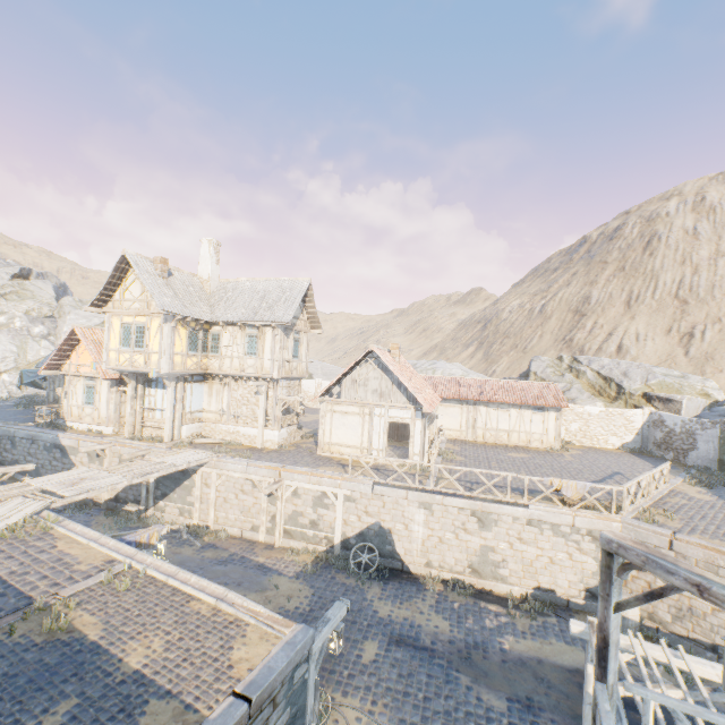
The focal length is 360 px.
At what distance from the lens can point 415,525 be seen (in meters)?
14.7

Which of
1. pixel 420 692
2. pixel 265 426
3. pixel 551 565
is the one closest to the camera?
pixel 420 692

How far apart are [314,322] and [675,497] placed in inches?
811

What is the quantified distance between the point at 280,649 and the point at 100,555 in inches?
218

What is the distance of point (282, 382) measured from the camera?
21094 millimetres

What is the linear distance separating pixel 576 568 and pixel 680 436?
16553 mm

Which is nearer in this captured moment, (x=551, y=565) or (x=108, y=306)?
(x=551, y=565)

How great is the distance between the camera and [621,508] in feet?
45.9

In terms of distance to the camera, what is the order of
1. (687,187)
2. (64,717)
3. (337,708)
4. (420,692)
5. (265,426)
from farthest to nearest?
(687,187) > (265,426) > (420,692) > (337,708) > (64,717)

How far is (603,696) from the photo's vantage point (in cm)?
434

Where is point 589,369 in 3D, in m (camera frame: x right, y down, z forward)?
(20.54, 0.67, 32.78)

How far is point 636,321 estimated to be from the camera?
2083 inches

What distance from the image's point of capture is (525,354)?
6125 cm

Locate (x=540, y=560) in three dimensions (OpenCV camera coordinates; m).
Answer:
(6.62, 7.34, 13.45)

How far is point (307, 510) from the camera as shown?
16016mm

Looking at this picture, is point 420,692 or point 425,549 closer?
point 420,692

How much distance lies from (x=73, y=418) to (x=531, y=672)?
26.4 metres

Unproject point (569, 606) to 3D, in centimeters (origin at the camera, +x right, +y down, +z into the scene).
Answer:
(745, 880, 1306)

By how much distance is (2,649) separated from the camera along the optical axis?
594cm

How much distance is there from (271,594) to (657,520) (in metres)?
13.9

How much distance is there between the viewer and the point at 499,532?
13867 millimetres

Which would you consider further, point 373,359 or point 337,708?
point 373,359

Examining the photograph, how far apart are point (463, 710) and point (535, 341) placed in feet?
202
